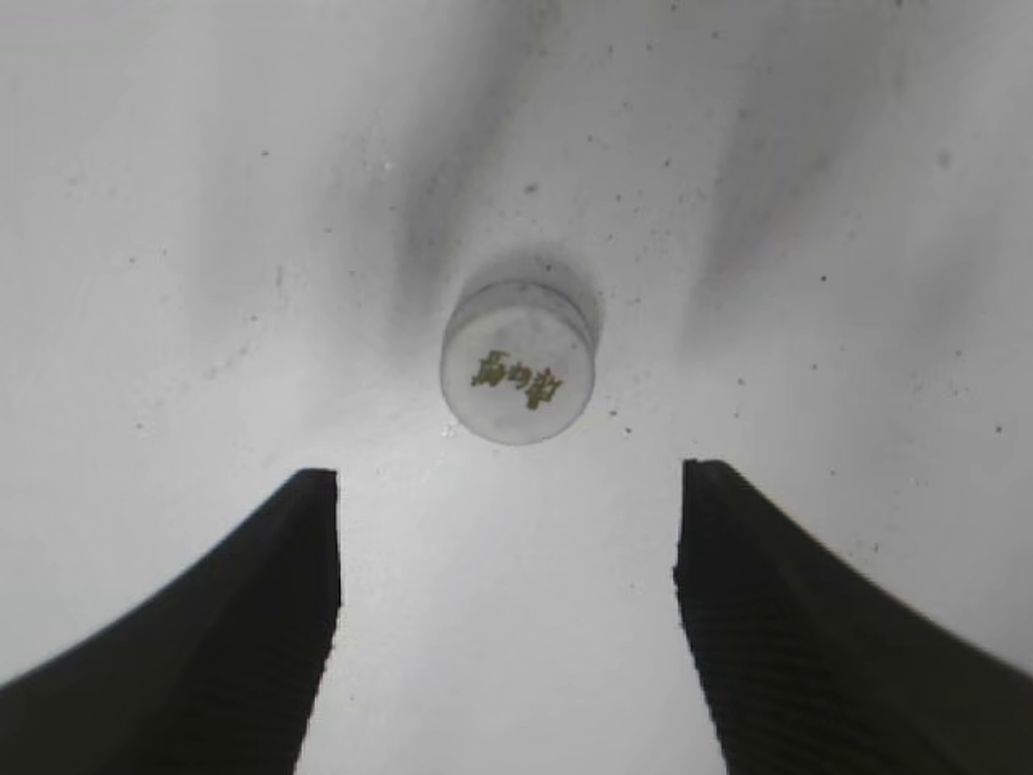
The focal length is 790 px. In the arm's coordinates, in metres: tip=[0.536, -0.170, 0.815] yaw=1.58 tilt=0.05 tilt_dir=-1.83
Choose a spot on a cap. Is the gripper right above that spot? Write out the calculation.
Cap: at (518, 372)
Spot straight below the gripper: (518, 416)
Offset right in the picture ≈ 0.000 m
Offset up in the picture ≈ 0.010 m
Picture right, in the arm's axes = (cos(yaw), sin(yaw)) = (cos(1.58), sin(1.58)) = (-0.009, 1.000)
Picture up, in the arm's axes = (-sin(yaw), cos(yaw)) = (-1.000, -0.009)
Move = offset right × picture right + offset up × picture up = 0.000 × (-0.009, 1.000) + 0.010 × (-1.000, -0.009) = (-0.010, 0.000) m
Goal = tip + move = (0.536, -0.170) + (-0.010, 0.000) = (0.526, -0.170) m
Length of the move = √((-0.010)² + 0.000²) = 0.010 m
Lined up (within 0.02 m)? 0.010 < 0.02, so yes
